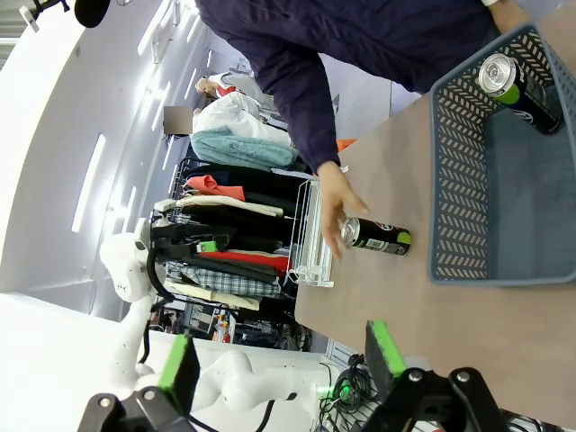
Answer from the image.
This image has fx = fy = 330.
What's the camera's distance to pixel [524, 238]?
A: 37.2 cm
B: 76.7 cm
A
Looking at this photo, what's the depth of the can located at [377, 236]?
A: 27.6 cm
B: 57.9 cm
B
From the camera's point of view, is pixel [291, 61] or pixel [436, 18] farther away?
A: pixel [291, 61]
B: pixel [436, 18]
A
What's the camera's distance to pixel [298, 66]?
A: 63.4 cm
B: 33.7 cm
A
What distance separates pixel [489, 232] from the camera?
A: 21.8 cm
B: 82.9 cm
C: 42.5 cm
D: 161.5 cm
C
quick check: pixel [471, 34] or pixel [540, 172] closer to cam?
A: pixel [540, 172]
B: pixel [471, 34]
A
